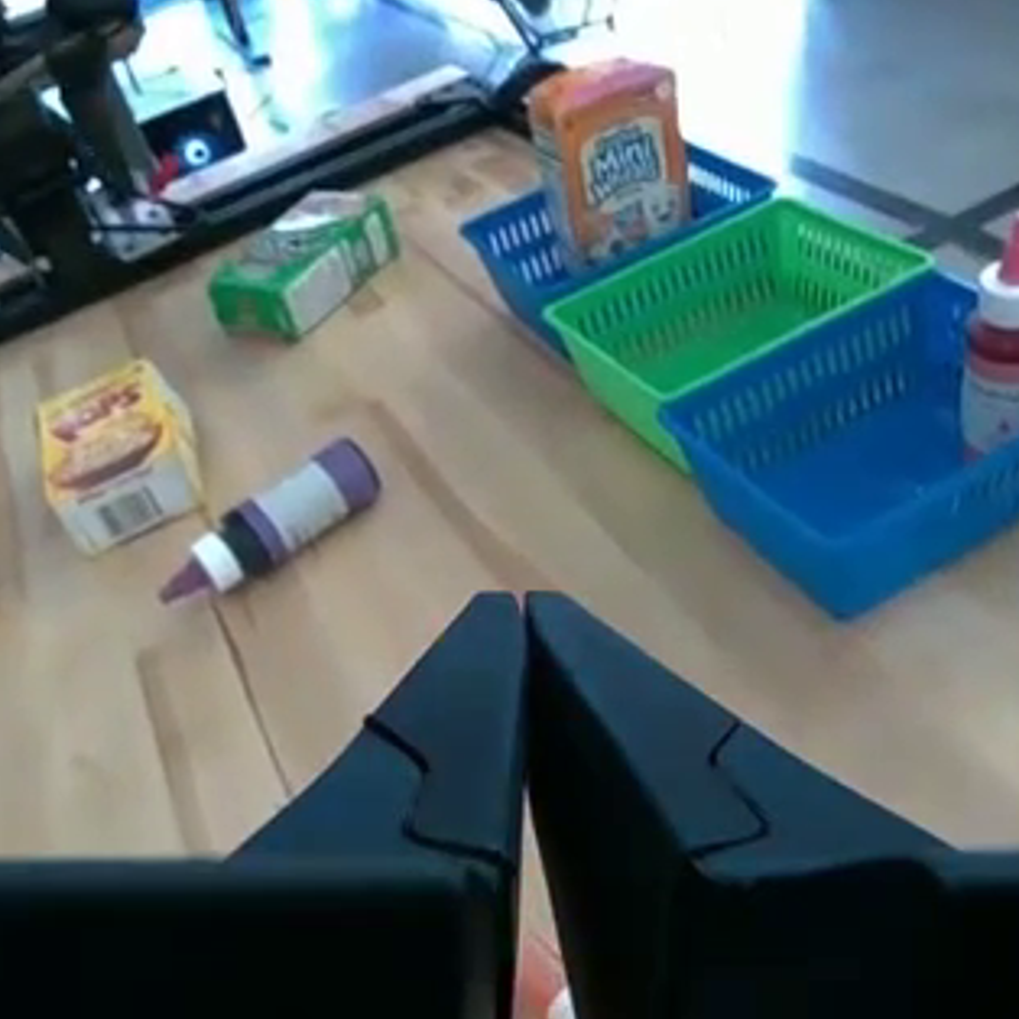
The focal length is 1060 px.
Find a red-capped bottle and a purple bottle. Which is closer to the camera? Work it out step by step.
Red-capped bottle: at (1017, 329), depth ≈ 38.4 cm
Purple bottle: at (326, 491), depth ≈ 51.6 cm
Depths: 38.4 < 51.6
Closer to the camera: red-capped bottle
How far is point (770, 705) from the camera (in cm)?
39.0
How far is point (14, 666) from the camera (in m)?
0.52
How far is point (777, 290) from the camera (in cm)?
57.2
